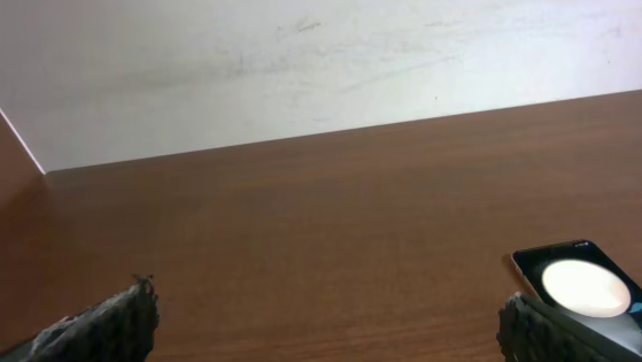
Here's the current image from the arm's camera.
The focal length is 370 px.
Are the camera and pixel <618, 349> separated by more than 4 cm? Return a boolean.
true

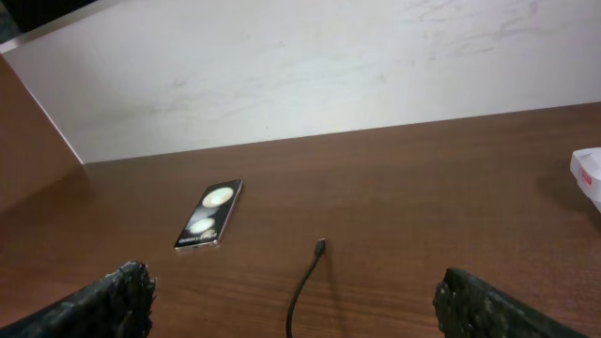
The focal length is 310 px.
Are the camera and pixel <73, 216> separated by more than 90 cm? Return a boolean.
false

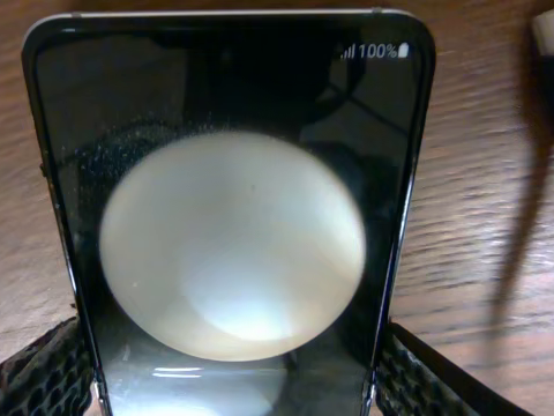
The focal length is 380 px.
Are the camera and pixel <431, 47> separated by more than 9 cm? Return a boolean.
false

